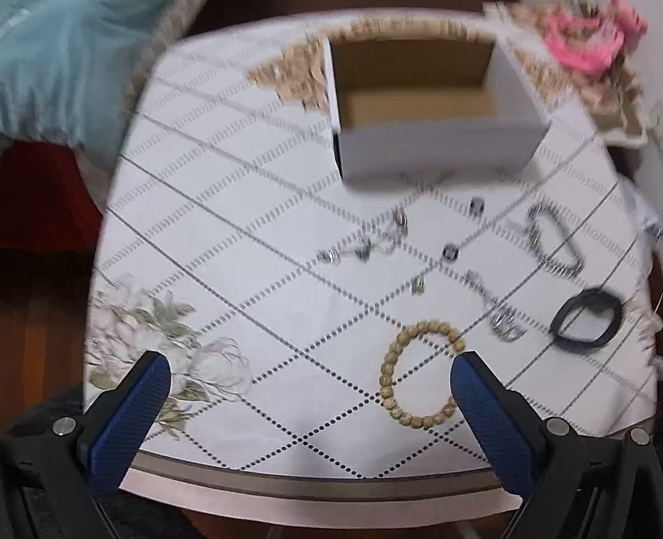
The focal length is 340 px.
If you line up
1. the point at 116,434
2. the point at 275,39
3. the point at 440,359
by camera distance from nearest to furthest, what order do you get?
1. the point at 116,434
2. the point at 440,359
3. the point at 275,39

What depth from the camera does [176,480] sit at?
22.8 centimetres

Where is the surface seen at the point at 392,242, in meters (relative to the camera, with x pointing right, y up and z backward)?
(0.049, 0.022, -0.275)

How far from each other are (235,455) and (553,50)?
3.333 feet

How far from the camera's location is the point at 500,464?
0.076 metres

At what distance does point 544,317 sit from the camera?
245 millimetres

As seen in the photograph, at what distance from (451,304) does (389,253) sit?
0.064 m

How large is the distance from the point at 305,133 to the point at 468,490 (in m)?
0.349

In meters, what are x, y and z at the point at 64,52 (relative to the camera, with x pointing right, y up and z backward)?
(-0.313, 0.257, -0.248)

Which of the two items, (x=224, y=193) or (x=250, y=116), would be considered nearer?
(x=224, y=193)

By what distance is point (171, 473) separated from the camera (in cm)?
23.0

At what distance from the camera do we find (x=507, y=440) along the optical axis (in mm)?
75

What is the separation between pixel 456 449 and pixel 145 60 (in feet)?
2.036

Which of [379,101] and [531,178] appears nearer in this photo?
[531,178]

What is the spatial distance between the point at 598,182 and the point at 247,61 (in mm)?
431

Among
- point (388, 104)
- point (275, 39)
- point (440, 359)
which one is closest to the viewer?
point (440, 359)

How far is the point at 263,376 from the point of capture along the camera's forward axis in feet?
0.825

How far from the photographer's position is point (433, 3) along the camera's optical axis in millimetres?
1029

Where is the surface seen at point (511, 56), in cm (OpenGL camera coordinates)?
(17.4, 19.6, -24.3)

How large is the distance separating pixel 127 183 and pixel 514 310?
1.307ft

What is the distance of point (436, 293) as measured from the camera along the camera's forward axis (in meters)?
0.260

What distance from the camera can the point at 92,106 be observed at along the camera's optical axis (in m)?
0.288

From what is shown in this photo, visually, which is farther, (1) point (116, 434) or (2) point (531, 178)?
(2) point (531, 178)
